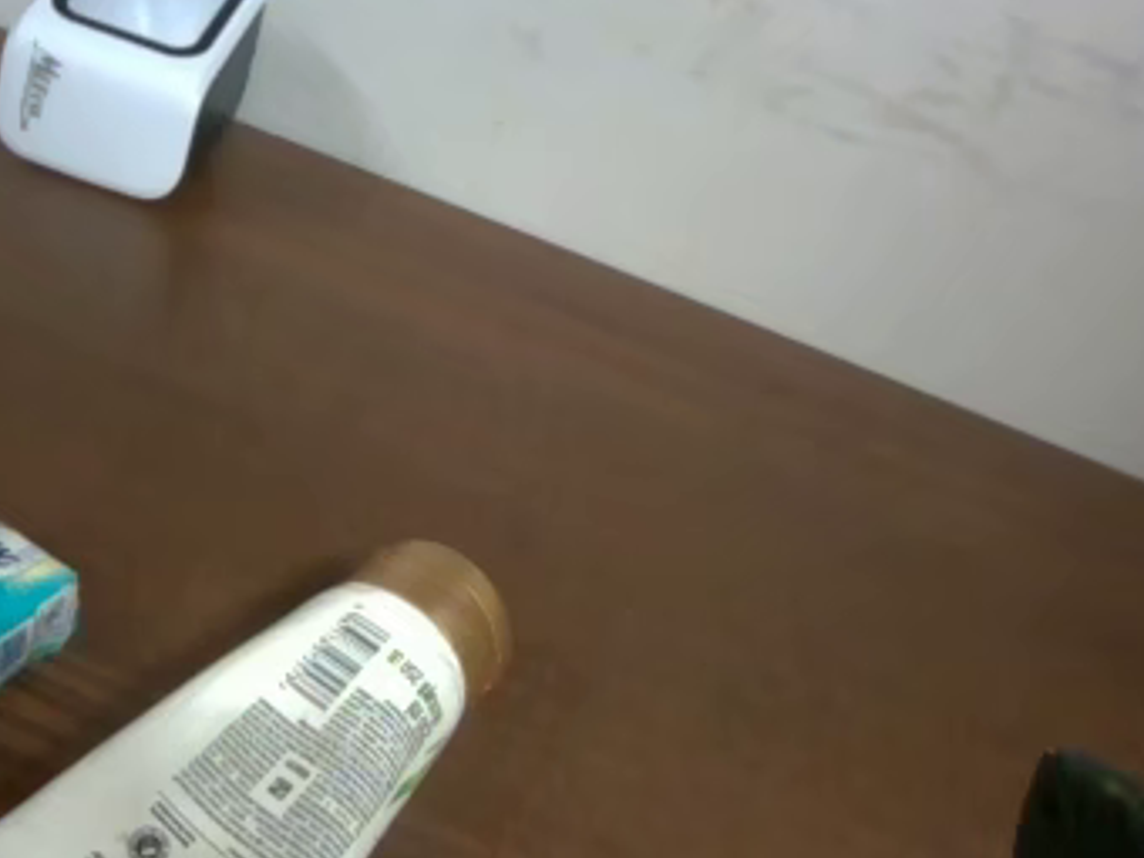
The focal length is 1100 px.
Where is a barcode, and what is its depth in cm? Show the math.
Position in the image: (338, 657)
Edges: (307, 695), (369, 620)
Size in the image = √((369 − 307)² + (695 − 620)²) = 97 px
Physical size ≈ 2.3 cm
Distance from the camera = focal length × physical size / size in the image = 1100 × 2.3 / 97 = 26.1 cm
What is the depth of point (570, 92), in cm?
58.1
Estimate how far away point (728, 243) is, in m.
0.602
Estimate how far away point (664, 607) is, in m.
0.383
